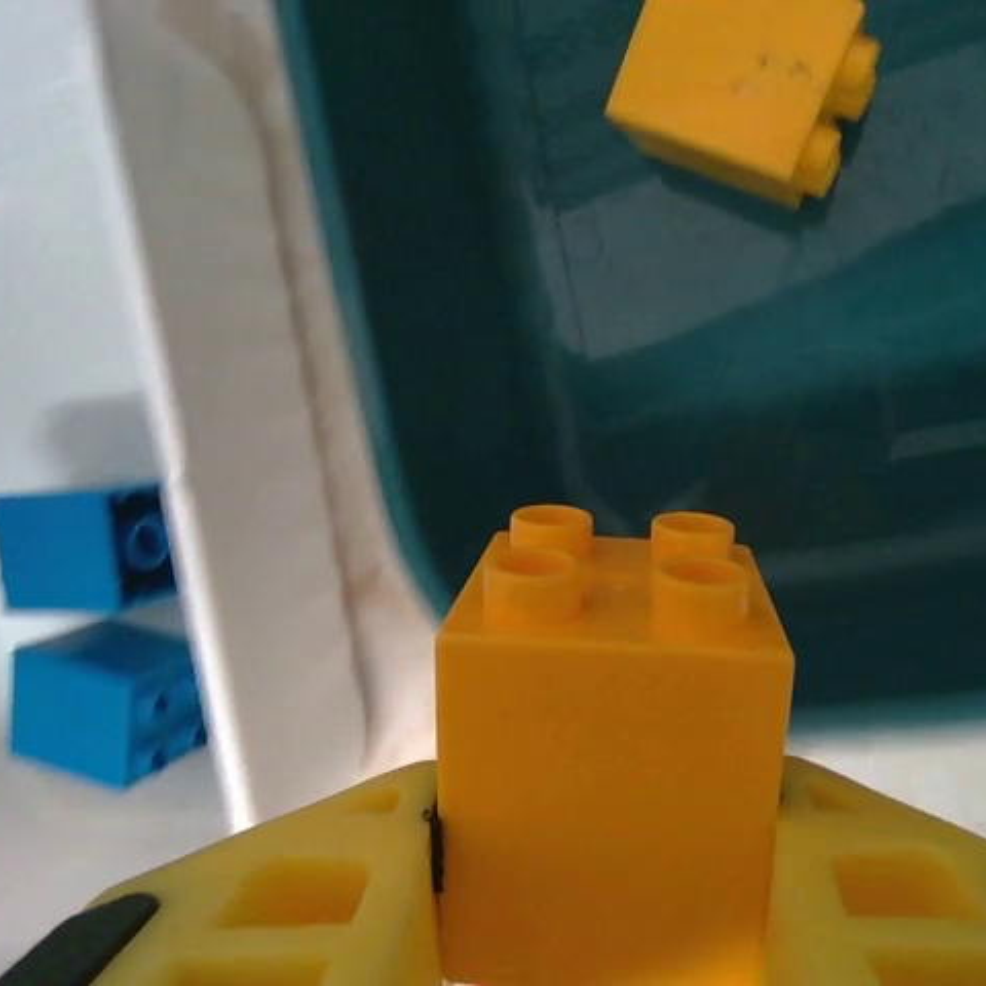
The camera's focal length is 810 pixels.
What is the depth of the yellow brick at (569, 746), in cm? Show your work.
True size ≈ 3.0 cm
Endpoints: (438, 746), (783, 746)
Size in the image = 783 - 438 = 345 px
Depth = focal length · true size / size in the image = 810 · 3.0 / 345 = 7.0 cm
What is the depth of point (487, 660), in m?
0.068
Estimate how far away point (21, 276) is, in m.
0.235
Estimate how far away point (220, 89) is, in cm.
19.7
